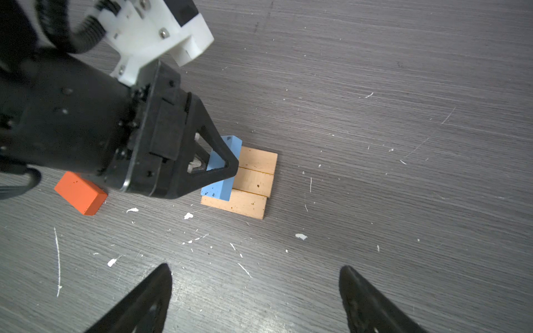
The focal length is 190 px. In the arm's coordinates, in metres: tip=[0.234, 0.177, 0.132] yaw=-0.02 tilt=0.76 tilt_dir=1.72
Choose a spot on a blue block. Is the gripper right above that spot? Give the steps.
Blue block: pixel (219, 190)
Going straight down, the gripper lands at: (270, 246)
Error right in the image ≈ -0.044 m
Error up in the image ≈ 0.051 m
Image right, in the arm's axes = (cos(yaw), sin(yaw)) = (cos(-0.02), sin(-0.02)) = (1.000, -0.020)
Image up, in the arm's axes = (-sin(yaw), cos(yaw)) = (0.020, 1.000)
Move = error right × image right + error up × image up = -0.044 × (1.000, -0.020) + 0.051 × (0.020, 1.000) = (-0.043, 0.052) m
New position = tip + move = (0.234, 0.177) + (-0.043, 0.052) = (0.191, 0.229) m
Length of the move = √((-0.043)² + 0.052²) = 0.067 m
Lined up (within 0.02 m)? 0.067 ≥ 0.02, so no
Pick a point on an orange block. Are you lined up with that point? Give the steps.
Orange block: pixel (80, 192)
Going straight down, the gripper lands at: (270, 246)
Error right in the image ≈ -0.237 m
Error up in the image ≈ 0.059 m
Image right, in the arm's axes = (cos(yaw), sin(yaw)) = (cos(-0.02), sin(-0.02)) = (1.000, -0.020)
Image up, in the arm's axes = (-sin(yaw), cos(yaw)) = (0.020, 1.000)
Move = error right × image right + error up × image up = -0.237 × (1.000, -0.020) + 0.059 × (0.020, 1.000) = (-0.236, 0.064) m
New position = tip + move = (0.234, 0.177) + (-0.236, 0.064) = (-0.002, 0.241) m
Length of the move = √((-0.236)² + 0.064²) = 0.245 m
Lined up (within 0.02 m)? 0.245 ≥ 0.02, so no
